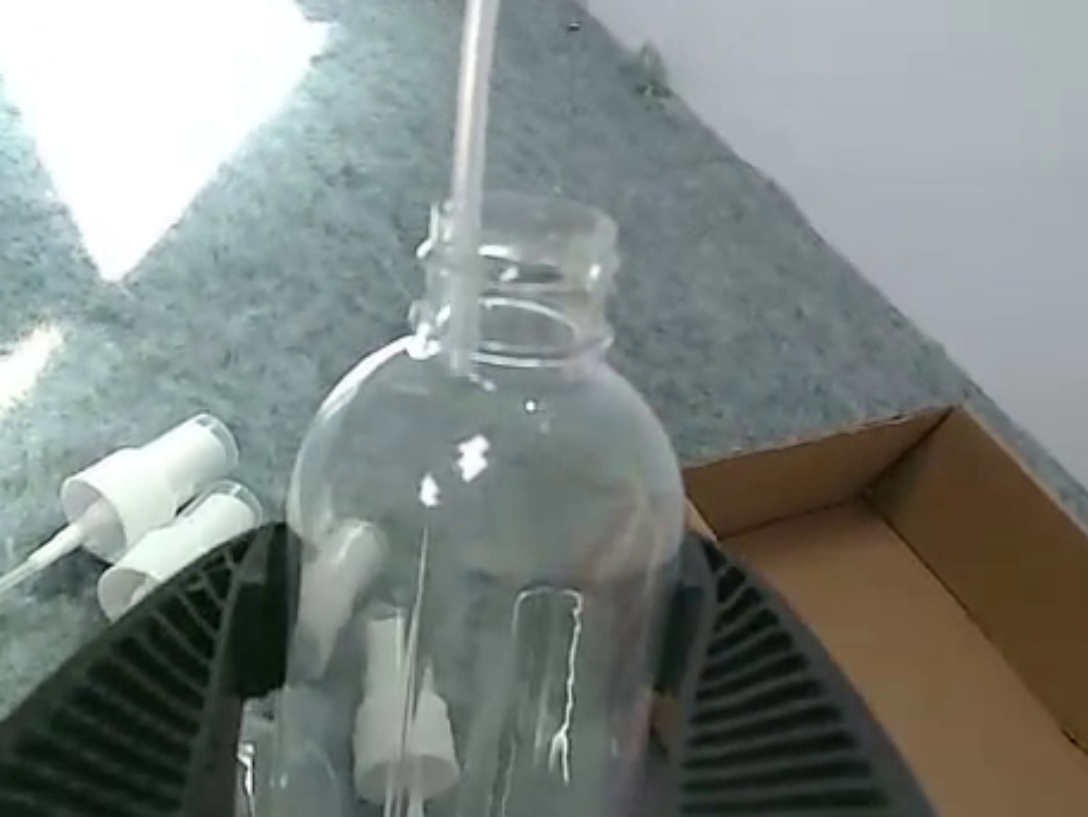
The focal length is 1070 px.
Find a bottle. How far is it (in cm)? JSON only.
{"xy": [489, 506], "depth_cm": 11.1}
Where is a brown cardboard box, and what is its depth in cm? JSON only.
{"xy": [1001, 646], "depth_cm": 33.8}
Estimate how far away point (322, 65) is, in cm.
42.7
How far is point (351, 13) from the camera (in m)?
0.47
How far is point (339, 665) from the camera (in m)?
0.12
